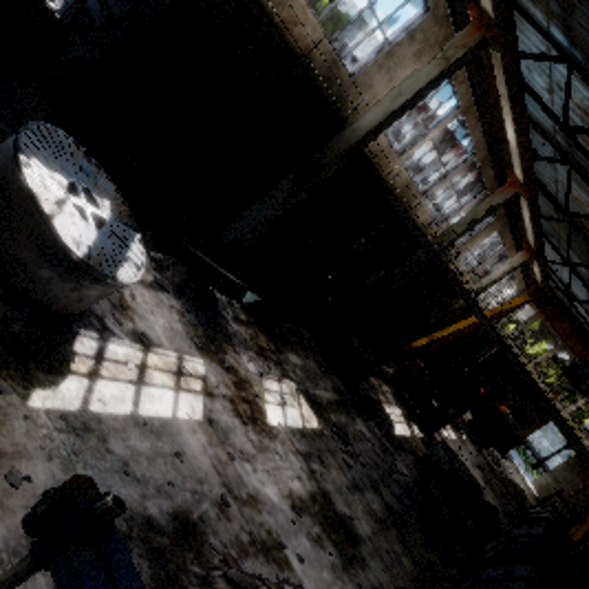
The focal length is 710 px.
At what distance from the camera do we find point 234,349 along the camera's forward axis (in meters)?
13.0

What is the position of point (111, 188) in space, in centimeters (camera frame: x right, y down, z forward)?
(-234, -127, 918)

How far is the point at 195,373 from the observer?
1059 cm

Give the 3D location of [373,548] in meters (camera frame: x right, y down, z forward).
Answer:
(1.40, 4.57, 12.11)

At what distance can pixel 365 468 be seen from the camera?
15.1m

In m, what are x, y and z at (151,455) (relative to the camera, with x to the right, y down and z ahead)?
(-1.64, 1.88, 7.86)

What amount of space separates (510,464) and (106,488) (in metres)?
43.6

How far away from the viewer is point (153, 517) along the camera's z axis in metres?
7.05

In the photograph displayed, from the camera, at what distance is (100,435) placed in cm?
728

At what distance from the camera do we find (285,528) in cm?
957

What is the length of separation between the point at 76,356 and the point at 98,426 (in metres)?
1.01

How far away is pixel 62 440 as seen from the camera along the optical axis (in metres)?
6.68

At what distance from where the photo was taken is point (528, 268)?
47666mm

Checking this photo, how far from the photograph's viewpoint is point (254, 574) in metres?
7.97

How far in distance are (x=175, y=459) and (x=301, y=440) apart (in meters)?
4.75
